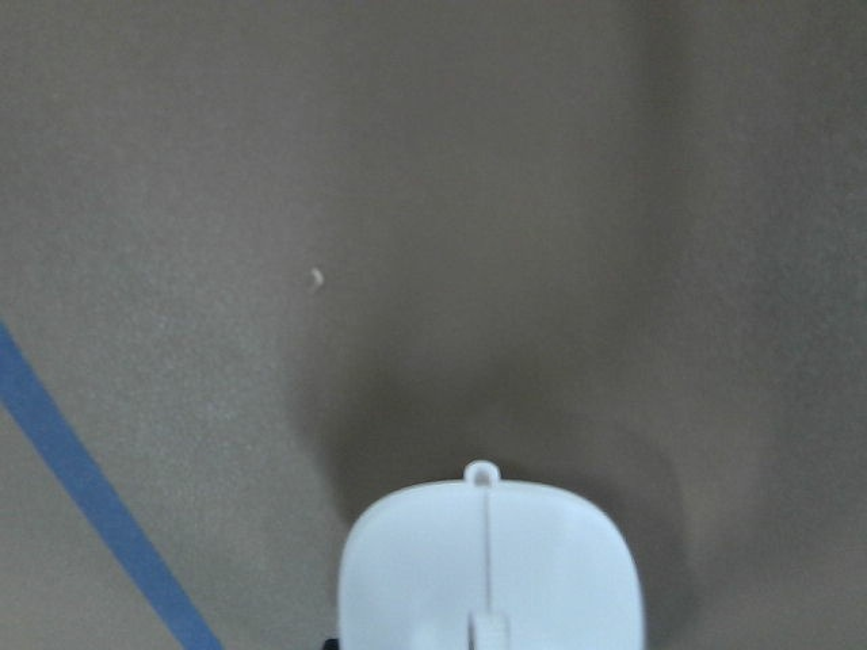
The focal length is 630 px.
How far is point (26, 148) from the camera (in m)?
0.097
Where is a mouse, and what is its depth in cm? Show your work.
Position in the image: (480, 561)
Edges: (343, 555), (630, 555)
Size in the image = 630 - 343 = 287 px
Physical size ~ 5.7 cm
Depth = focal length * physical size / size in the image = 630 * 5.7 / 287 = 12.5 cm
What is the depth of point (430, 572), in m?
0.126
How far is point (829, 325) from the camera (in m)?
0.108
